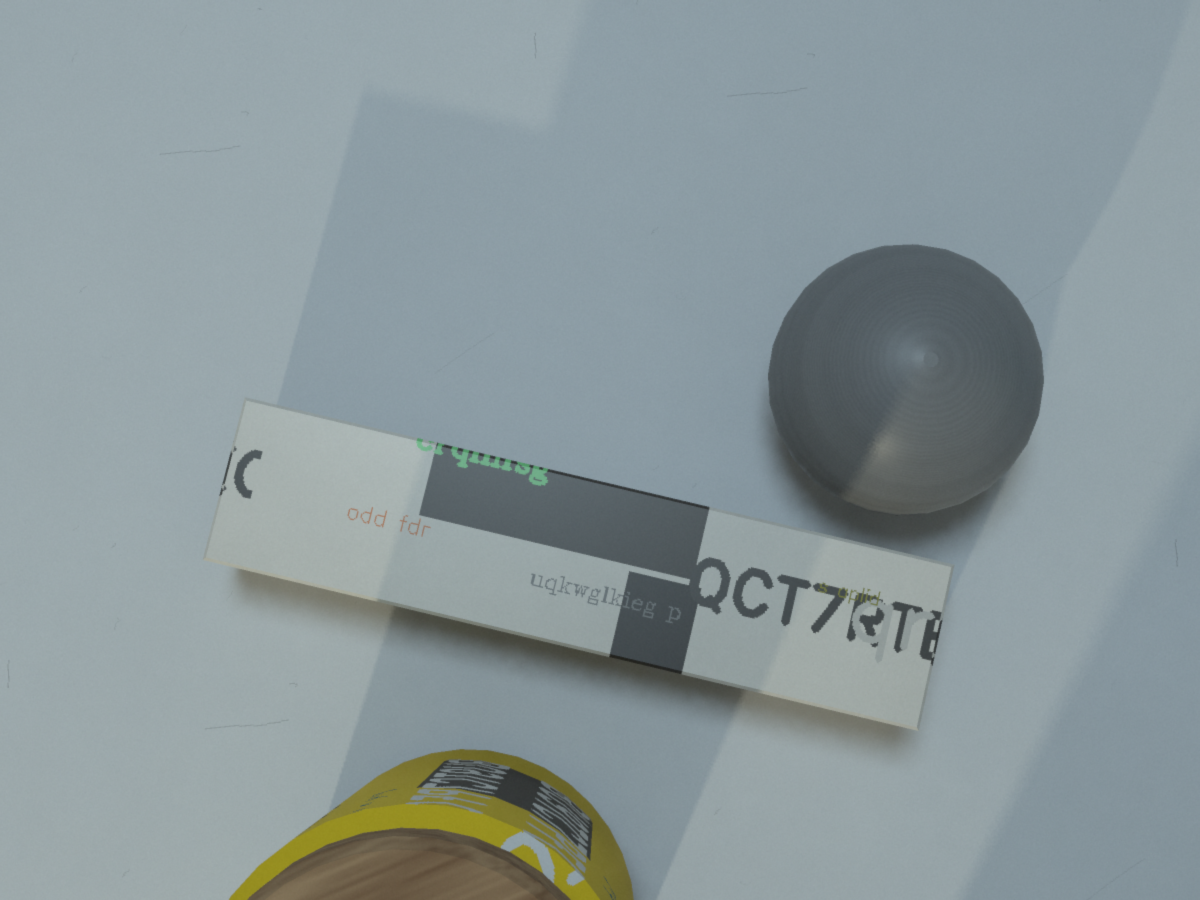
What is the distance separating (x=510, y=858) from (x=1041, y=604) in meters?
0.194

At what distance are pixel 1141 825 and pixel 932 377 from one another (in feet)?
0.470

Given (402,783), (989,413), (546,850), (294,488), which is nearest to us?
(546,850)

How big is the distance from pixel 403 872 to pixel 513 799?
0.190 ft

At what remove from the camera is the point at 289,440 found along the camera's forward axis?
398 millimetres

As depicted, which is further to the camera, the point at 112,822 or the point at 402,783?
the point at 112,822

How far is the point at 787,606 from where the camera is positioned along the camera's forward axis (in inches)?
15.51

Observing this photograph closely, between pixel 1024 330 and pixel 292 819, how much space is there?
223 mm

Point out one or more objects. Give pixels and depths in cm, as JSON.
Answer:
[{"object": "box", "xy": [580, 563], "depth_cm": 39.5}]

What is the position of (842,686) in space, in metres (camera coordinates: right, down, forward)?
(0.058, 0.057, 0.392)

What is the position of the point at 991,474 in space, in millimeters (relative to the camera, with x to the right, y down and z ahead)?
(93, 6, 386)

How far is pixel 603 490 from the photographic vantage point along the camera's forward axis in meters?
0.397

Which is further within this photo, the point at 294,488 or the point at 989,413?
the point at 294,488

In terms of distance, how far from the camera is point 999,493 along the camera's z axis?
43.3 cm

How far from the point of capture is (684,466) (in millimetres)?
434

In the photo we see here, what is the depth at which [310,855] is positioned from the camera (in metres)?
0.290

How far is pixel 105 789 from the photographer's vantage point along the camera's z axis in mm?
426

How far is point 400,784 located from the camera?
0.345 m
